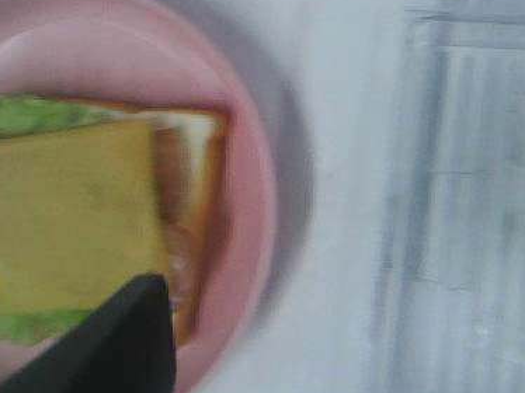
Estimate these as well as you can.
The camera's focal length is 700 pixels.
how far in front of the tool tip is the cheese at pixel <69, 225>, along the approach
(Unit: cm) It's 17.9 cm.
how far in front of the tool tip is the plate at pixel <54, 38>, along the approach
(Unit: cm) It's 23.6 cm.
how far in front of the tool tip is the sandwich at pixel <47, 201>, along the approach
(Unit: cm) It's 18.4 cm.
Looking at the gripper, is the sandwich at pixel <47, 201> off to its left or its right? The sandwich at pixel <47, 201>? left.
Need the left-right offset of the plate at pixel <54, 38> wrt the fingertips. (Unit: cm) 13.7 cm left.
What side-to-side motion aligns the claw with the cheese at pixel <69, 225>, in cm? Estimate: 12.0 cm left.
